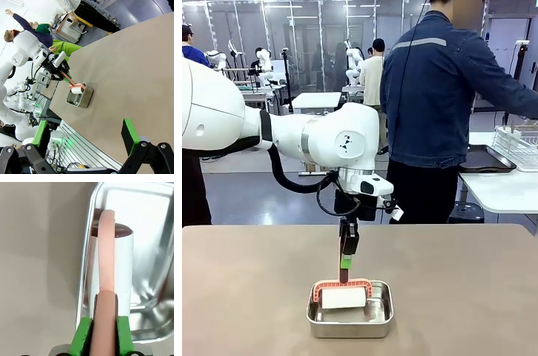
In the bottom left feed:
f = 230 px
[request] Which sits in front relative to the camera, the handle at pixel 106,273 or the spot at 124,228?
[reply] The handle at pixel 106,273.
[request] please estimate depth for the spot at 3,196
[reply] 19.8 cm.
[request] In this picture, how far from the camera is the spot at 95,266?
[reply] 19.7 cm.
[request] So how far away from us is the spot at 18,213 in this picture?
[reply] 20.9 cm.
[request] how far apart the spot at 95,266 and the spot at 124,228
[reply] 4.3 cm.
